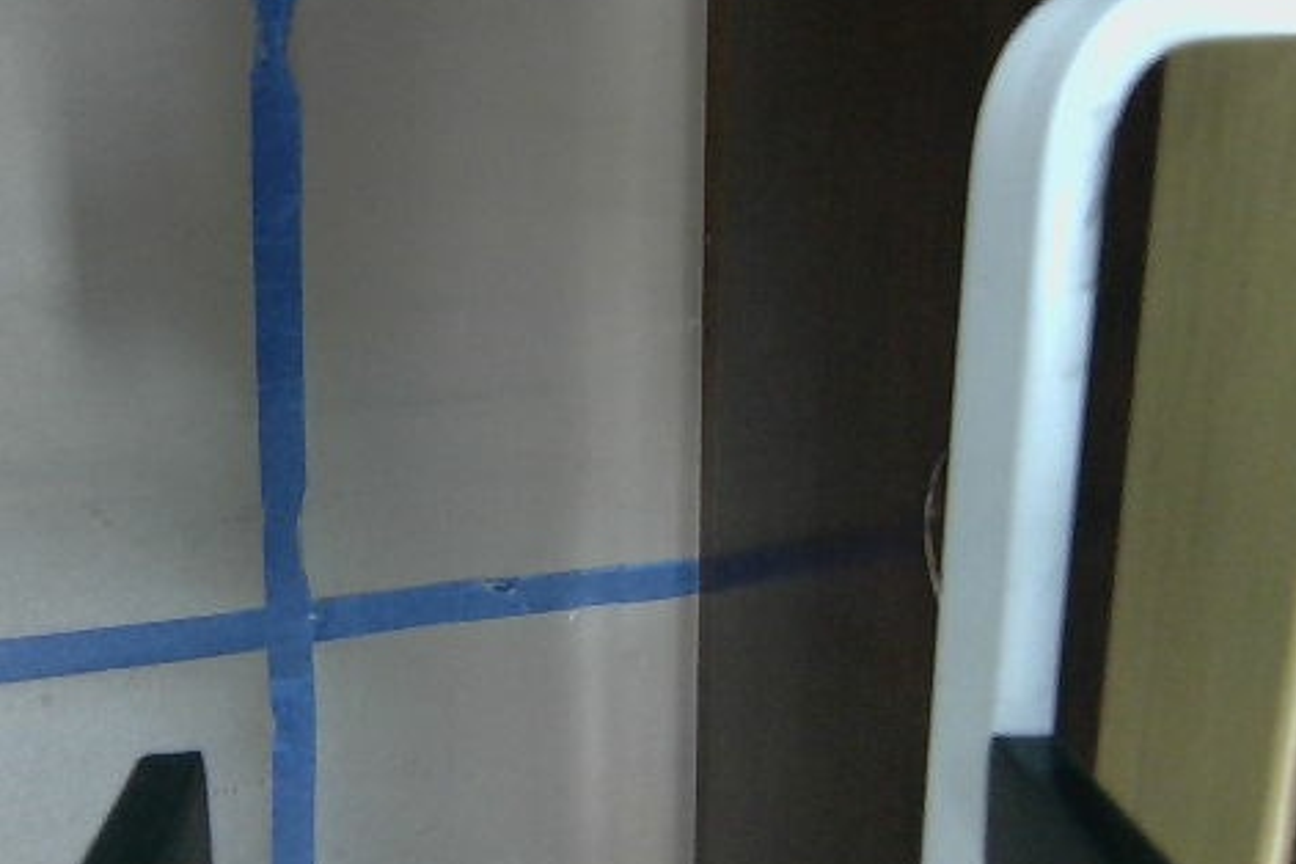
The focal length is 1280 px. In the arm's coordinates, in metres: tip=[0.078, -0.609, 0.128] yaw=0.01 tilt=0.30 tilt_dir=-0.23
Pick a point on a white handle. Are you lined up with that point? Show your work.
White handle: at (1071, 64)
Spot straight below the gripper: (378, 469)
Gap right in the image ≈ 0.047 m
Gap up in the image ≈ 0.087 m
Image right, in the arm's axes = (cos(yaw), sin(yaw)) = (cos(0.01), sin(0.01)) = (1.000, 0.010)
Image up, in the arm's axes = (-sin(yaw), cos(yaw)) = (-0.010, 1.000)
Move = gap right * image right + gap up * image up = 0.047 * (1.000, 0.010) + 0.087 * (-0.010, 1.000) = (0.046, 0.087) m
Target = tip + move = (0.078, -0.609) + (0.046, 0.087) = (0.124, -0.522) m
Length of the move = sqrt(0.046^2 + 0.087^2) = 0.098 m
Lined up (within 0.02 m)? 0.098 >= 0.02, so no
